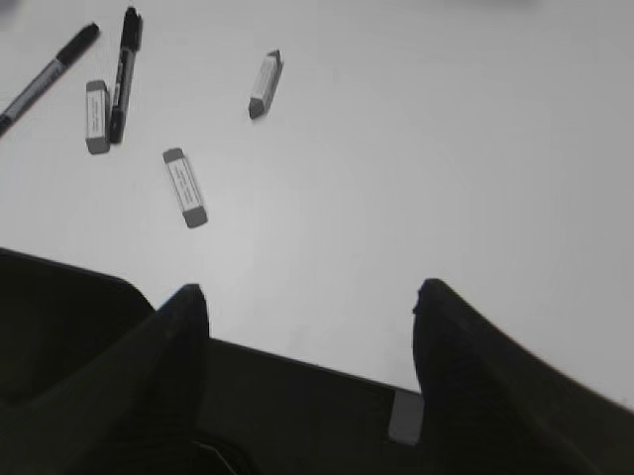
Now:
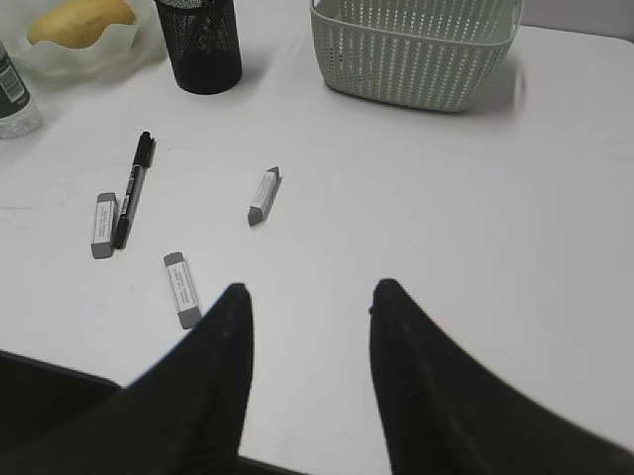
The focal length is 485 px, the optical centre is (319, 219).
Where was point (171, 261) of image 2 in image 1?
[171, 158]
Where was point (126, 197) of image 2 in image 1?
[117, 85]
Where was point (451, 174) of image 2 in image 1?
[468, 57]
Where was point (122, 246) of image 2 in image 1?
[118, 141]
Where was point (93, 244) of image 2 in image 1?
[88, 139]
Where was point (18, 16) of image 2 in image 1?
out of view
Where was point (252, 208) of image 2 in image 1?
[252, 99]
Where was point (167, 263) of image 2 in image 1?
[167, 160]
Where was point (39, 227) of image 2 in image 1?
[28, 119]
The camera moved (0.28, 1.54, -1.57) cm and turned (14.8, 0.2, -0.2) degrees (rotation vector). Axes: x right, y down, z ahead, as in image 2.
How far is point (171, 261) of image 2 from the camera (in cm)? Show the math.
Match in image 1: (171, 158)
Lens distortion: small
Without the rotation = (171, 158) rotated by (-14.8, -0.2, 0.2) degrees = (169, 283)
Disparity in y = 283 - 261 = 22 px
Pixels from centre = 283 - 219 = 64 px
Depth = (focal length · move down - pixels from centre · move ahead) / disparity = (485 · 1.54 - 64 · (-1.57)) / 22 = (746.9 - (-100.48)) / 22 = 847.38 / 22 = 38.5 cm
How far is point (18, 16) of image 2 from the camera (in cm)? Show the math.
Match in image 1: out of view, so can't triangulate
Depth by eye ≈ 53.3 cm
